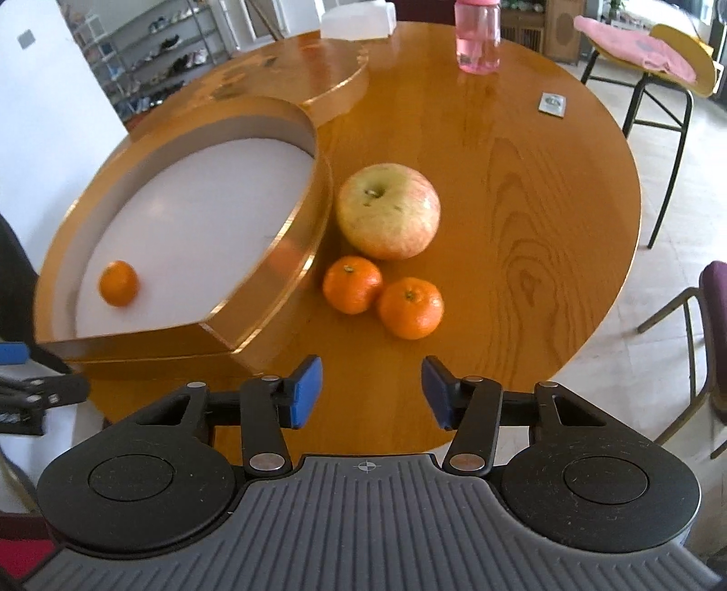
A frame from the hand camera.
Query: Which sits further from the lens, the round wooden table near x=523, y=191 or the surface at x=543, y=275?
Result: The round wooden table near x=523, y=191 is more distant.
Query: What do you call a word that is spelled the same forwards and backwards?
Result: A word that reads the same in both directions is called a palindrome.
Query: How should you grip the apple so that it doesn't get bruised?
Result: Close the fingers gently around its widest part and use only enough force to keep it from slipping.
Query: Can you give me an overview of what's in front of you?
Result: A wooden table holds an apple, some small orange citrus fruits and a large tray with a pale base, with one of the fruits inside the tray. Farther back there are a pink-lidded bottle and a small silvery item on the table. Chairs stand on the pale floor to the right, and shelves are visible in the background.
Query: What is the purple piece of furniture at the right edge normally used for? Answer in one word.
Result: Sitting
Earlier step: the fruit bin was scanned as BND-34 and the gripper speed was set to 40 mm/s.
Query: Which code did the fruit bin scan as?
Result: The fruit bin scanned as BND-34.
